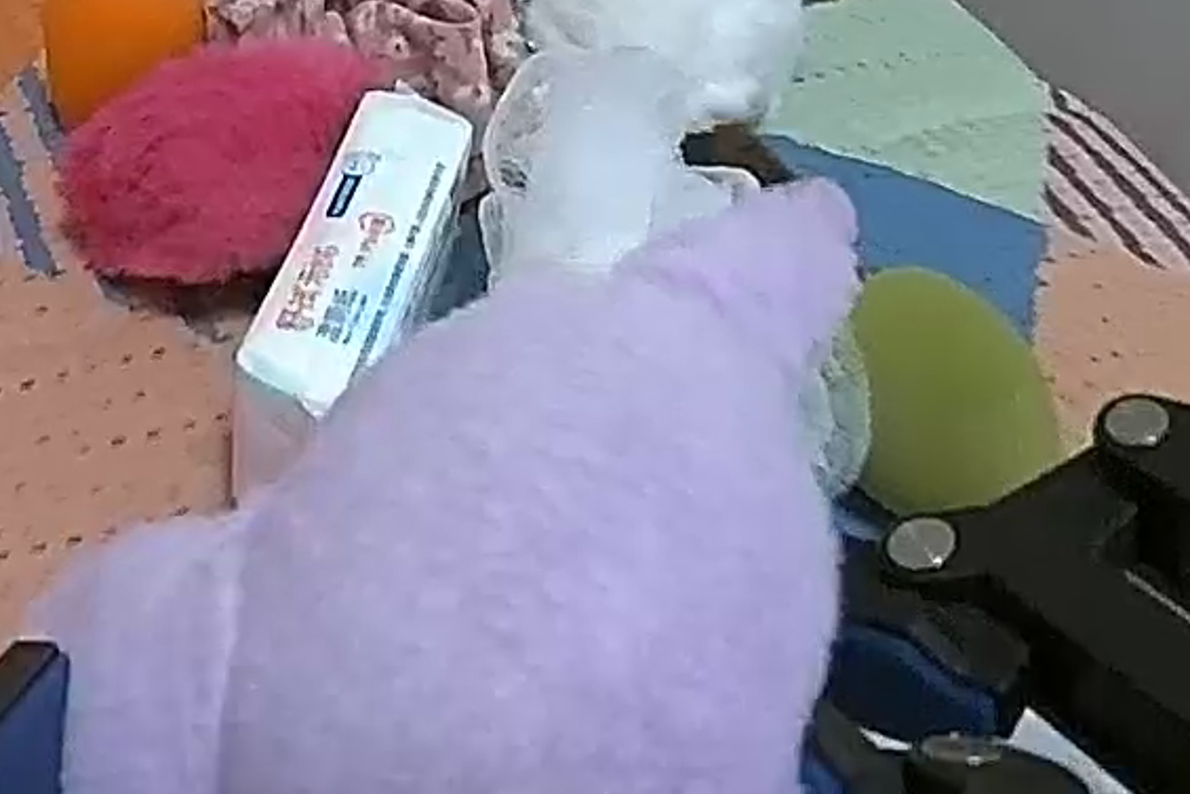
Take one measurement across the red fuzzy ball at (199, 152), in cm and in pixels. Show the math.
True size ≈ 5.3 cm
Endpoints: (131, 279), (261, 38)
Size in pixels = √((261 - 131)² + (279 - 38)²) = 274 px
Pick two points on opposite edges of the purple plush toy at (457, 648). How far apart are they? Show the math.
True size ≈ 6.6 cm
Endpoints: (56, 641), (827, 655)
Size in pixels = √((827 - 56)² + (655 - 641)²) = 771 px
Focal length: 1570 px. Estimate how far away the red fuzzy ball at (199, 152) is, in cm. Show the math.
Distance = focal length · true size / size in pixels = 1570 · 5.3 / 274 = 30.4 cm
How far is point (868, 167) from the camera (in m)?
0.347
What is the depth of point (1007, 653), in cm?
14.3
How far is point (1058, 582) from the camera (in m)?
0.142
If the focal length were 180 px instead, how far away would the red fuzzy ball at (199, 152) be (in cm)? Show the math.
Distance = focal length · true size / size in pixels = 180 · 5.3 / 274 = 3.5 cm
